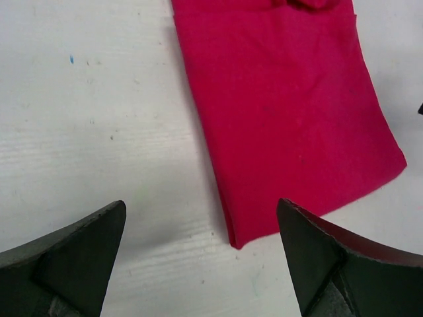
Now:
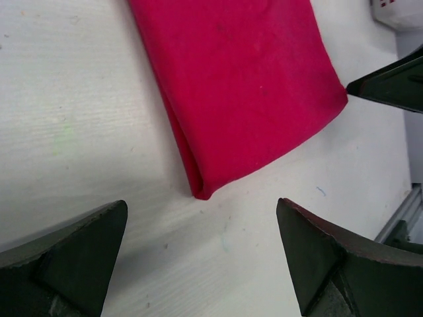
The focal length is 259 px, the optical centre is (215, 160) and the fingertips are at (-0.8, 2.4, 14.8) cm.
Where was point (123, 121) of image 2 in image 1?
[181, 183]
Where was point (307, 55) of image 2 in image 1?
[355, 122]
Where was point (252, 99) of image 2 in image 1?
[288, 168]
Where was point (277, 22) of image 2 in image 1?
[323, 97]
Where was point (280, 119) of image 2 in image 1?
[317, 185]
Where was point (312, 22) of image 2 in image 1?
[368, 88]
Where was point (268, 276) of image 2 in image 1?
out of view
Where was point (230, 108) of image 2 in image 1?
[267, 176]
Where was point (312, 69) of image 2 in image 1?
[364, 136]
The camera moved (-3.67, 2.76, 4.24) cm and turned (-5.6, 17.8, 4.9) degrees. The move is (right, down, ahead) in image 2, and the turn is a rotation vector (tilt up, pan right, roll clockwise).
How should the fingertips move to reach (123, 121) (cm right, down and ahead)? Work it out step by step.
Same point in image 1: (181, 183)
Lens distortion: small
Without the rotation = (181, 183) rotated by (5.6, -17.8, -4.9) degrees = (94, 165)
Parallax in y = 165 - 121 = 44 px
Pixels from centre = 165 - 160 = 5 px
Depth = (focal length * move down - pixels from centre * move ahead) / parallax = (259 * 2.76 - 5 * 4.24) / 44 = (714.84 - 21.2) / 44 = 693.64 / 44 = 15.8 cm
Right of the camera = (x - centre x) * depth / focal length = (123 - 215) * 15.8 / 259 = -5.6 cm
Down from the camera = (y - centre y) * depth / focal length = (121 - 160) * 15.8 / 259 = -2.4 cm
From the fingertips = (right, down, depth) - fingertips = (-5.6, -2.4, 15.8) - (-0.8, 2.4, 14.8) = (-4.8, -4.8, 1.0) cm
Between the fingers? no
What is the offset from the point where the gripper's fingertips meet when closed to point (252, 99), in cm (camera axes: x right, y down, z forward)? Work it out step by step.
Same point in image 1: (288, 168)
Lens distortion: small
Without the rotation = (288, 168) rotated by (5.6, -17.8, -4.9) degrees = (205, 140)
Parallax in x = 205 - 252 = -47 px
Pixels from centre = 205 - 215 = -10 px
Depth = (focal length * move right - pixels from centre * move ahead) / parallax = (259 * (-3.67) - (-10) * 4.24) / (-47) = (-950.53 - (-42.4)) / (-47) = -908.13 / (-47) = 19.3 cm
Right of the camera = (x - centre x) * depth / focal length = (252 - 215) * 19.3 / 259 = 2.8 cm
Down from the camera = (y - centre y) * depth / focal length = (99 - 160) * 19.3 / 259 = -4.5 cm
From the fingertips = (right, down, depth) - fingertips = (2.8, -4.5, 19.3) - (-0.8, 2.4, 14.8) = (3.6, -6.9, 4.5) cm
Between the fingers? no
